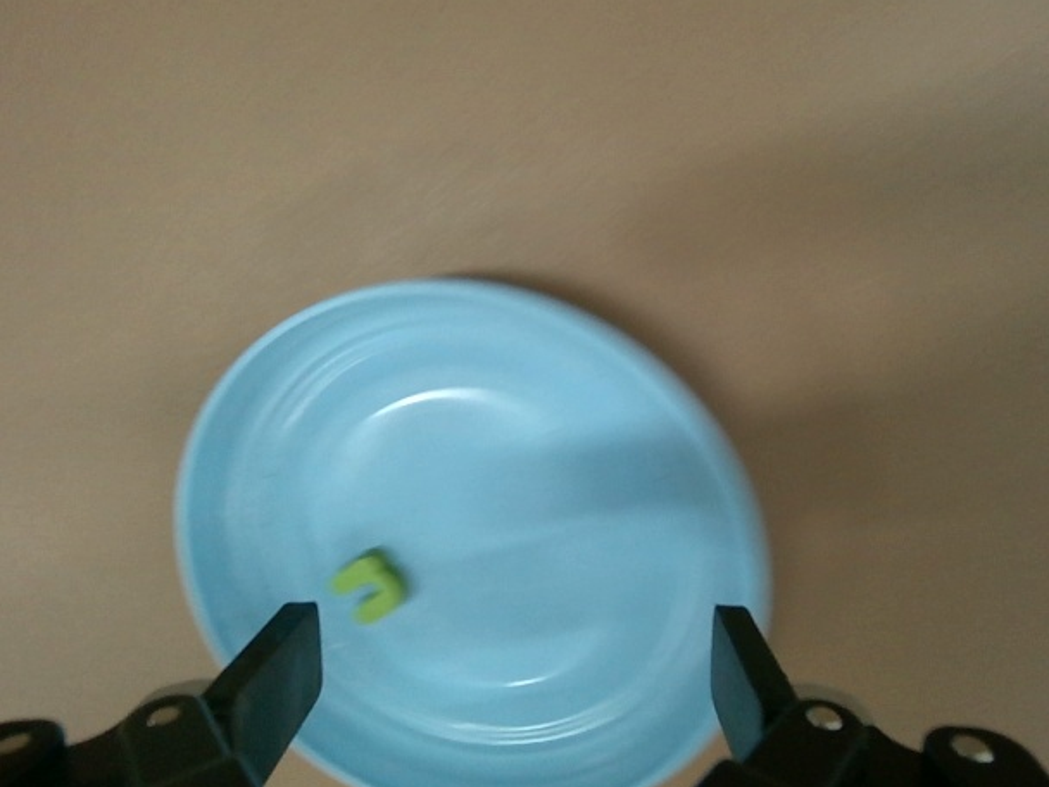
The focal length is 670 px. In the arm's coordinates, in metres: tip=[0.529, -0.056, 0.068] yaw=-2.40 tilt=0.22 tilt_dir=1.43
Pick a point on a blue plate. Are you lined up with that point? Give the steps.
Blue plate: at (470, 427)
Going straight down, the gripper lands at: (561, 524)
Offset right in the picture ≈ -0.031 m
Offset up in the picture ≈ 0.035 m
Picture right, in the arm's axes = (cos(yaw), sin(yaw)) = (cos(-2.40), sin(-2.40)) = (-0.737, -0.675)
Picture up, in the arm's axes = (-sin(yaw), cos(yaw)) = (0.675, -0.737)
Move = offset right × picture right + offset up × picture up = -0.031 × (-0.737, -0.675) + 0.035 × (0.675, -0.737) = (0.046, -0.005) m
New position = tip + move = (0.529, -0.056) + (0.046, -0.005) = (0.575, -0.061) m
Length of the move = √(0.046² + (-0.005)²) = 0.046 m
Lined up (within 0.02 m)? 0.046 ≥ 0.02, so no
